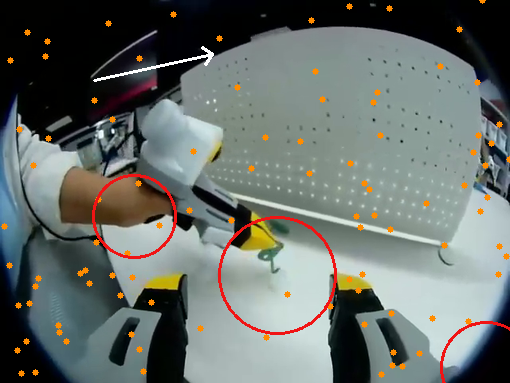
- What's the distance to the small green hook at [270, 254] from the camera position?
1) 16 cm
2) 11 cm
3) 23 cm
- 3
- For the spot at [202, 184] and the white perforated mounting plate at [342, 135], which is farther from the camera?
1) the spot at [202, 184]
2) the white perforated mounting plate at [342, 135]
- 2
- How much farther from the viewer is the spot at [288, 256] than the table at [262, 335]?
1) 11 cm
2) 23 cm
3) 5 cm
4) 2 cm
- 1
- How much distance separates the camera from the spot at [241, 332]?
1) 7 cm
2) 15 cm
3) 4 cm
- 2
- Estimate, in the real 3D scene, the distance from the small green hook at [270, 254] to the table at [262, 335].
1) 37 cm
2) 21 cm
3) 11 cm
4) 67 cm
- 3
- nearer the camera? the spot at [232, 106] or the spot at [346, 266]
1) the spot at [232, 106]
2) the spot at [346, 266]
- 2
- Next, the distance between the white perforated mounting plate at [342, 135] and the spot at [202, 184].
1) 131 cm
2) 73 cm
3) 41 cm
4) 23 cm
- 4
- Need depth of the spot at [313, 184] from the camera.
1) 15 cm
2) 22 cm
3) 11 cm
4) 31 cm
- 4
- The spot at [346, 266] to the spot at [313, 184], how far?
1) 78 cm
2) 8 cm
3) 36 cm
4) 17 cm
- 4
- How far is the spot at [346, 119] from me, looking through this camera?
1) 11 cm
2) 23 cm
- 2
